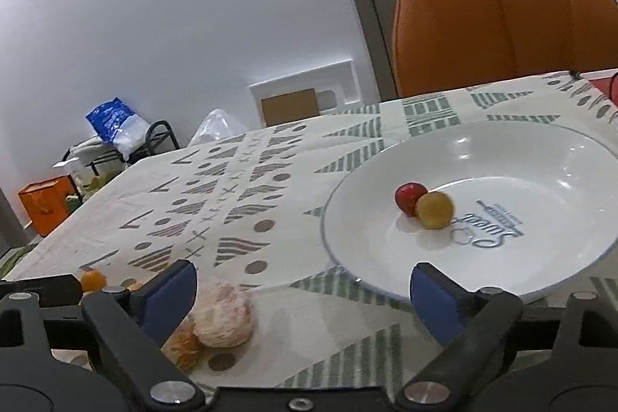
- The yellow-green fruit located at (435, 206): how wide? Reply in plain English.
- The yellow-green fruit located at (435, 206) has a width of 2.6 centimetres.
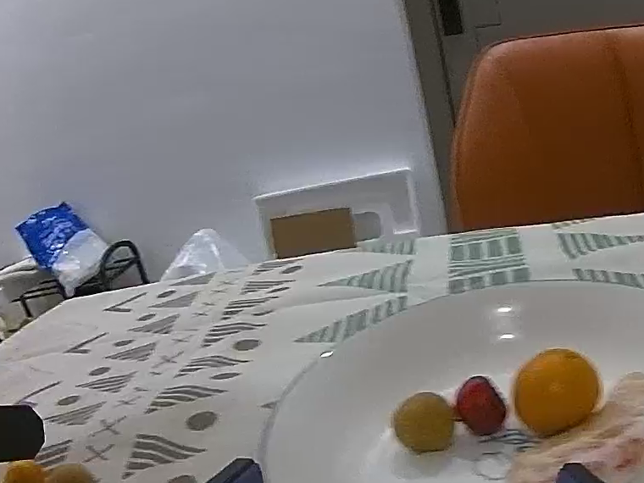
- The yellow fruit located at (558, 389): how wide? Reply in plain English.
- The yellow fruit located at (558, 389) has a width of 3.7 centimetres.
